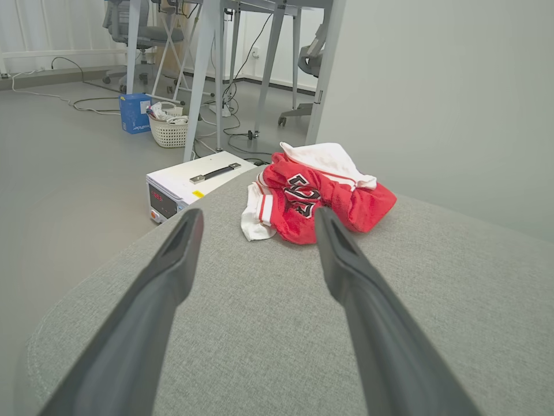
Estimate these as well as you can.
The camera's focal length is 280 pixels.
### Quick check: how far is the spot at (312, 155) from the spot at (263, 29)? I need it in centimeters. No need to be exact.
I get 271cm.

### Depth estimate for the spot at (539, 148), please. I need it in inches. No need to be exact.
That's 22in.

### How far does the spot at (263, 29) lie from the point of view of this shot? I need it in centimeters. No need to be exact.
259cm.

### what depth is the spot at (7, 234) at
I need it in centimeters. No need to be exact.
82cm from the camera.

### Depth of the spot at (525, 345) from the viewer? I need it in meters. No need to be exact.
The camera is 0.26m from the spot at (525, 345).

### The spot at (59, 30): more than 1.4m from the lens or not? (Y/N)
Y

